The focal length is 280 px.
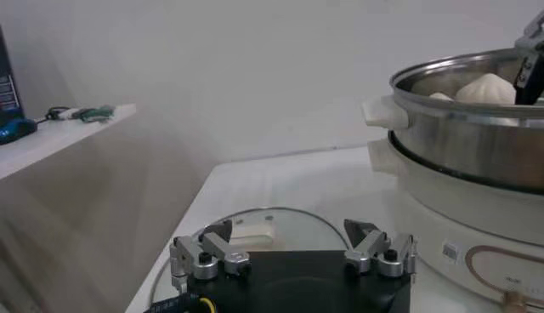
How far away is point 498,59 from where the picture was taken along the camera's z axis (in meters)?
0.413

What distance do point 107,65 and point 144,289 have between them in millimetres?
550

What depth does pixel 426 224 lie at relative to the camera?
12.87 inches

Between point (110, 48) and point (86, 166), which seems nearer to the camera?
point (110, 48)

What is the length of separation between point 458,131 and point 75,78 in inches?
32.64

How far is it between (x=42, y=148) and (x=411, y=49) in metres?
0.716

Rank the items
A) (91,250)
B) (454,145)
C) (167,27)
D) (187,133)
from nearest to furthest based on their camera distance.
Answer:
(454,145) < (167,27) < (187,133) < (91,250)

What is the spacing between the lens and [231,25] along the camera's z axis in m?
0.623

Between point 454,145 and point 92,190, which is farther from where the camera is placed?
point 92,190

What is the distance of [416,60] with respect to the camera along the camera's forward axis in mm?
625

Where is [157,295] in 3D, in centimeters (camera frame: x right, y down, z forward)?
(-16.4, 19.1, 38.8)

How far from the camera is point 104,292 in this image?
1040 mm

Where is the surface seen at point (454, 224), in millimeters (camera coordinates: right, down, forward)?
(189, 69, 291)

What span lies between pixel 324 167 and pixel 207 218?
0.928 feet

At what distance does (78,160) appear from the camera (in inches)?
31.56

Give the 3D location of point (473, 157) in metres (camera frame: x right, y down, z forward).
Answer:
(0.177, -0.001, 0.246)

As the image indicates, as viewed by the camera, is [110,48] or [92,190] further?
[92,190]

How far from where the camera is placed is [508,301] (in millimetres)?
269

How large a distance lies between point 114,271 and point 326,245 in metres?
0.909

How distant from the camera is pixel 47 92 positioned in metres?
0.721

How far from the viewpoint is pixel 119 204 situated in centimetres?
85.8

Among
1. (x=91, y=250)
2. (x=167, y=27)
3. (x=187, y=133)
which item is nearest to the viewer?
(x=167, y=27)

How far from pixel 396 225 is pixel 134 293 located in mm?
1014
